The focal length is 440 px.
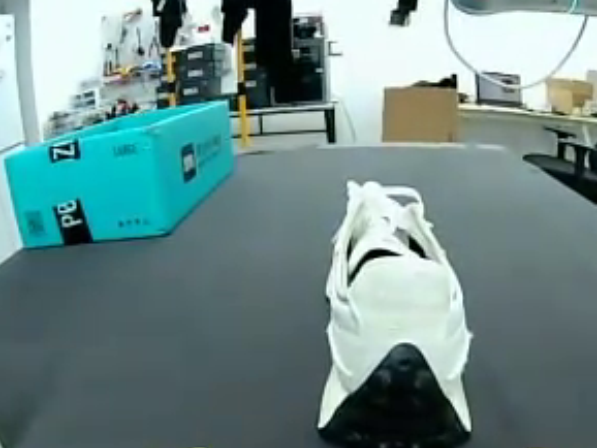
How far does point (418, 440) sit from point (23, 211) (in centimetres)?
67.1

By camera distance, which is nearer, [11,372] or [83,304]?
[11,372]

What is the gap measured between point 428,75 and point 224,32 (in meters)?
1.66

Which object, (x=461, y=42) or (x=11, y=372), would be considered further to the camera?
(x=461, y=42)

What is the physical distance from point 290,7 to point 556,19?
7.109ft

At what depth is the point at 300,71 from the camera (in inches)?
111.34

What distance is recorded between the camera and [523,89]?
9.257 ft

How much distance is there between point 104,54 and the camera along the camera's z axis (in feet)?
11.12

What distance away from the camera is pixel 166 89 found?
9.637 ft

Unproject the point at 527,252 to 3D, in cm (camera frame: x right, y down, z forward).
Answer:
(26.9, 2.8, 46.5)

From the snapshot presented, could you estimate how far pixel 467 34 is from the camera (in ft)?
9.67

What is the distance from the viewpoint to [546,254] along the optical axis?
45.6 cm

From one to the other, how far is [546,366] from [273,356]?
0.21 meters

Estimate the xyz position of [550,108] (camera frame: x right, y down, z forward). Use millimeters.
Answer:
(1802, -929, 2769)

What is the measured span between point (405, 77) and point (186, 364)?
10.439ft

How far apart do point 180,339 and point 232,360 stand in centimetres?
6.1

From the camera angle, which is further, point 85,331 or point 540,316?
point 85,331

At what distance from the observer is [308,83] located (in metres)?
2.87

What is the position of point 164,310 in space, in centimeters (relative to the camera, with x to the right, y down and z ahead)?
(-13.3, 8.0, 40.8)

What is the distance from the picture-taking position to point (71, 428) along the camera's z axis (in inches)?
10.19

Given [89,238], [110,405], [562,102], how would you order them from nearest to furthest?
1. [110,405]
2. [89,238]
3. [562,102]

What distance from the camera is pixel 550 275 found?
40.8 cm

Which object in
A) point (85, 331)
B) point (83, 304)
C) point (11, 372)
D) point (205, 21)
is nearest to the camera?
point (11, 372)
